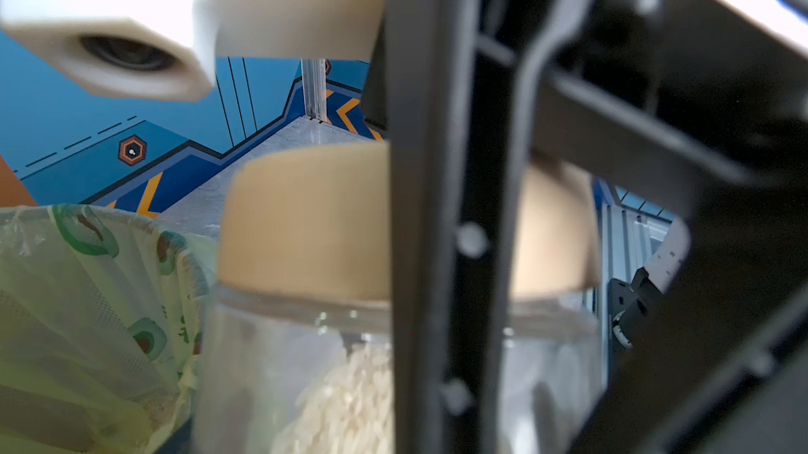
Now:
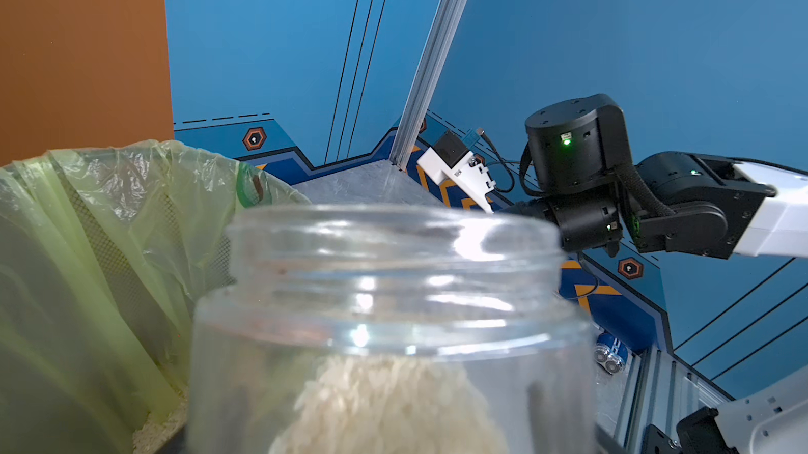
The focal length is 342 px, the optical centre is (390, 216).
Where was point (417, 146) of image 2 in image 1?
[329, 89]
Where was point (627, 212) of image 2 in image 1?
moved
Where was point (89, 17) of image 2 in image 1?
out of view
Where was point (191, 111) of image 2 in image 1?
[29, 152]
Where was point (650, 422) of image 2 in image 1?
[612, 275]
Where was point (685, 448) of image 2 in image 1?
[641, 292]
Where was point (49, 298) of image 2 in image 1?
out of view
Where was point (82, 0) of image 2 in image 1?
out of view
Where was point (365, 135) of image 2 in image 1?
[268, 99]
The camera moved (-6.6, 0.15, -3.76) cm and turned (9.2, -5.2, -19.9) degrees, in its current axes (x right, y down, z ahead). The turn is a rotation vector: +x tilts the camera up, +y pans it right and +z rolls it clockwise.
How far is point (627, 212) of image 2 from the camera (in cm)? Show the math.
In image 1: it moved, so can't triangulate
Depth: about 27.9 cm
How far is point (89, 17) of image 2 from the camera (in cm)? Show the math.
In image 1: out of view, so can't triangulate
Depth: about 37.7 cm
